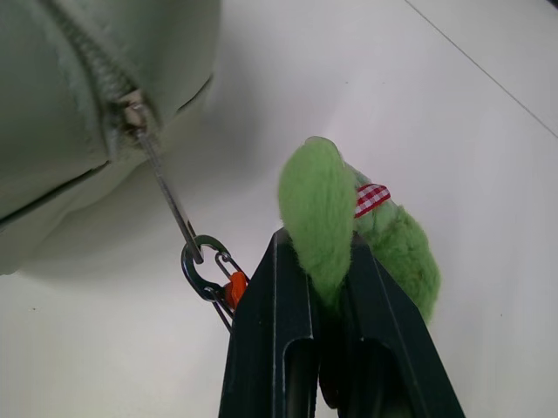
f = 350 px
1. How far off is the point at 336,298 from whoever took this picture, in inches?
About 2.5 inches
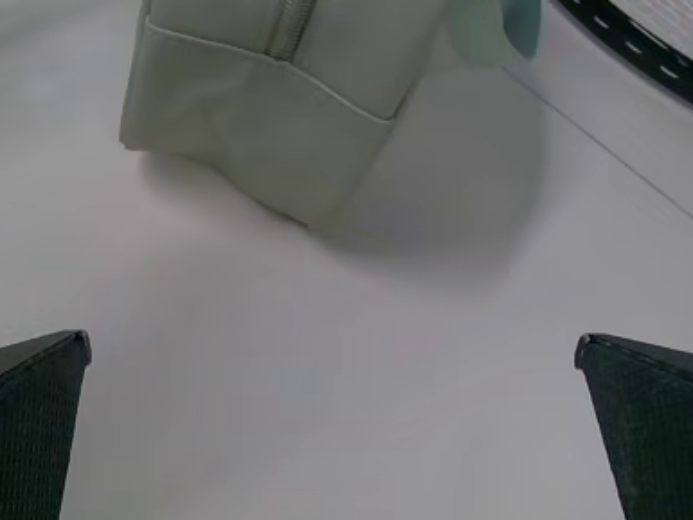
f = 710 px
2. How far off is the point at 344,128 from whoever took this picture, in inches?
About 10.2 inches
